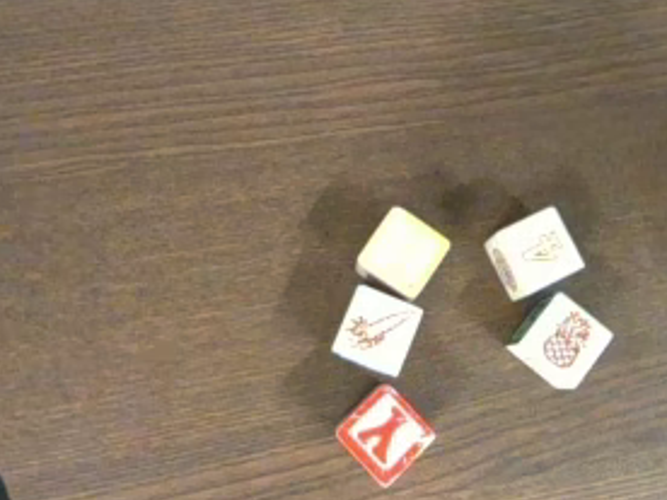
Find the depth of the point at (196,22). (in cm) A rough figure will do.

Maybe 39 cm.

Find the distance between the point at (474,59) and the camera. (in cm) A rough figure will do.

39 cm.

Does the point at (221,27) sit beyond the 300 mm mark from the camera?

Yes

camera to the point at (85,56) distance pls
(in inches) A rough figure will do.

About 15 in.

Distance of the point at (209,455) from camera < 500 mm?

Yes

